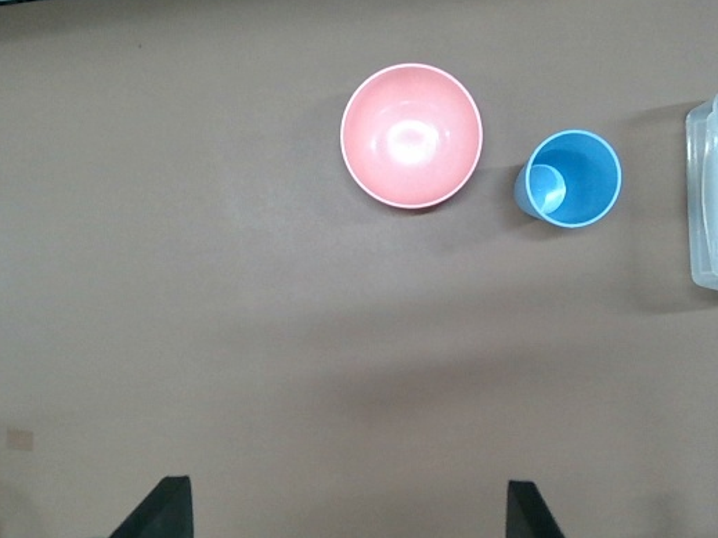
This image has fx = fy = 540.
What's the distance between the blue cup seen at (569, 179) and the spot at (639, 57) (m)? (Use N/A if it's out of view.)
Taking depth into account, the blue cup seen at (569, 179) and the spot at (639, 57) are 0.15 m apart.
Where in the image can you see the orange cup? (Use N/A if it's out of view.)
N/A
